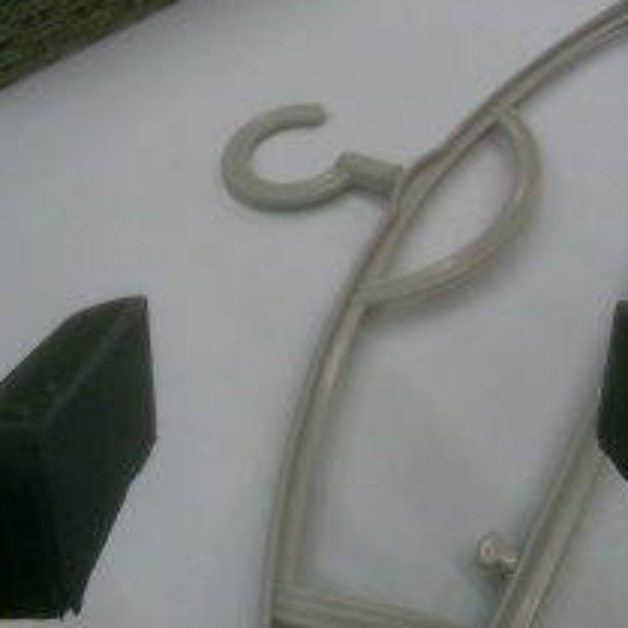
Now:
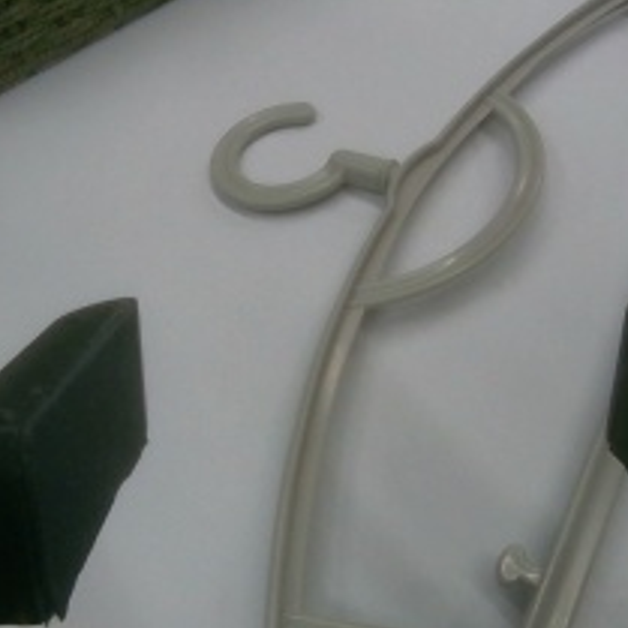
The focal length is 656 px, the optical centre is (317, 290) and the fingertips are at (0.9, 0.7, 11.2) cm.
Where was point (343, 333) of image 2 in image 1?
[343, 328]
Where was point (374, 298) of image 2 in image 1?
[374, 296]
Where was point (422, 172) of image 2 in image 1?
[425, 178]
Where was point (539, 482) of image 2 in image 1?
[522, 473]
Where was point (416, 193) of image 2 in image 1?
[418, 198]
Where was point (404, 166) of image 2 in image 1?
[408, 171]
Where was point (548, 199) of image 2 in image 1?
[545, 207]
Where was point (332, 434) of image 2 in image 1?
[329, 423]
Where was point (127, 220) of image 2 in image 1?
[140, 212]
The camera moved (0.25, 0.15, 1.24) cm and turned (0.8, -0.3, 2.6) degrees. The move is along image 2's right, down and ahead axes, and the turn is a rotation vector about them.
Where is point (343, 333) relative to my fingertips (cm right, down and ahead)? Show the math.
Match in image 1: (343, 328)
Lens distortion: small
Without the rotation = (343, 328) rotated by (-0.8, 0.3, -2.6) degrees = (348, 336)
Disparity in x = 348 - 343 = 5 px, too small to triangulate
Depth ≈ 21.3 cm
Right of the camera = (x - centre x) * depth / focal length = (343 - 317) * 21.3 / 656 = 0.8 cm
Down from the camera = (y - centre y) * depth / focal length = (333 - 290) * 21.3 / 656 = 1.4 cm
Offset = (right, down, depth) - fingertips = (0.8, 1.4, 21.3) - (0.9, 0.7, 11.2) = (-0.1, 0.7, 10.1) cm
Between the fingers? no
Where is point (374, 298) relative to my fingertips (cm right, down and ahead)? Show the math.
Match in image 1: (374, 296)
Lens distortion: small
Without the rotation = (374, 296) rotated by (-0.8, 0.3, -2.6) degrees = (378, 302)
Disparity in x = 378 - 374 = 4 px, too small to triangulate
Depth ≈ 21.6 cm
Right of the camera = (x - centre x) * depth / focal length = (374 - 317) * 21.6 / 656 = 1.9 cm
Down from the camera = (y - centre y) * depth / focal length = (298 - 290) * 21.6 / 656 = 0.3 cm
Offset = (right, down, depth) - fingertips = (1.9, 0.3, 21.6) - (0.9, 0.7, 11.2) = (1.0, -0.4, 10.4) cm
Between the fingers? no
